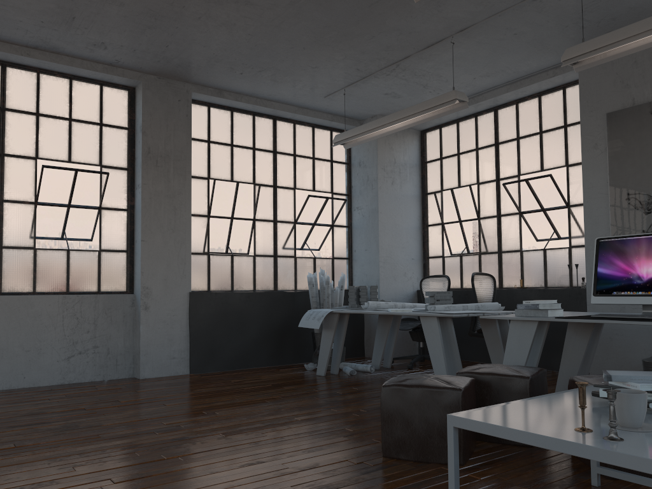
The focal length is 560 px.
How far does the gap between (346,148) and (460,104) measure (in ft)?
5.73

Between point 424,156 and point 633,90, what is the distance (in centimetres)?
304

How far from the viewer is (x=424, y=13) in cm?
484

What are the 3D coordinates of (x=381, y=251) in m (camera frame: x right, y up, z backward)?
(0.73, 0.11, -7.50)

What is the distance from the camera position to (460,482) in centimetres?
261

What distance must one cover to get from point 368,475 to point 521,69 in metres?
4.94

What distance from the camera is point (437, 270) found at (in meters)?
7.78

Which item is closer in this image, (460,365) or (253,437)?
(253,437)

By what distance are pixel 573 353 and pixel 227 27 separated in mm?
4063

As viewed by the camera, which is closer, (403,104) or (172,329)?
(172,329)

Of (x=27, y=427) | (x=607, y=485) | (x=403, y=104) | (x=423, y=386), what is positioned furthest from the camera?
(x=403, y=104)

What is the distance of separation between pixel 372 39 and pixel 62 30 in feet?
9.29

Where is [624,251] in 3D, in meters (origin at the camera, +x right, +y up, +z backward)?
(2.04, 0.06, -3.85)

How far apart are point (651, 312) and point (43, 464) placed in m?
3.83

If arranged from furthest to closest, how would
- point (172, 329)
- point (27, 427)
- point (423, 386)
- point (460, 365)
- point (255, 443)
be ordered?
point (172, 329) > point (460, 365) > point (27, 427) > point (255, 443) > point (423, 386)

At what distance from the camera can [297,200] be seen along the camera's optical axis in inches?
819

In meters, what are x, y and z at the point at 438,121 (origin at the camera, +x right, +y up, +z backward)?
(1.51, 1.87, -7.61)

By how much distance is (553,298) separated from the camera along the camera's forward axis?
6.19 metres

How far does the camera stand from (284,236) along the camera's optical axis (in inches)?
289

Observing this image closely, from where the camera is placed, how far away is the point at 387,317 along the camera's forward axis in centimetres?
631

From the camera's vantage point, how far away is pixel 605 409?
2.08 metres

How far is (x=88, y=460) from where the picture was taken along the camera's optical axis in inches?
119

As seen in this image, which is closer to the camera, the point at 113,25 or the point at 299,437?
the point at 299,437
